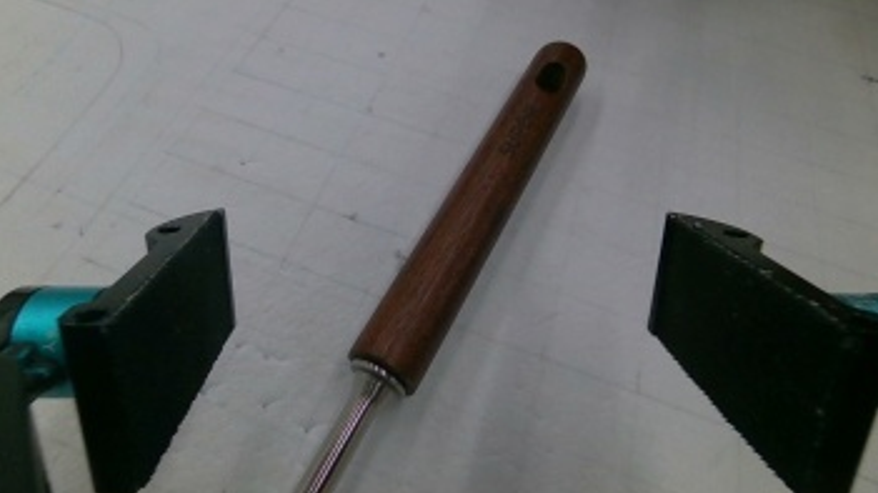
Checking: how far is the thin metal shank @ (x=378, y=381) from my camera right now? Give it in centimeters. About 12.8 cm
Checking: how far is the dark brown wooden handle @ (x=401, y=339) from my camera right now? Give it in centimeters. About 11.9 cm
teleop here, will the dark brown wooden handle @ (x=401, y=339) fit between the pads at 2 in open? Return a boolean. True
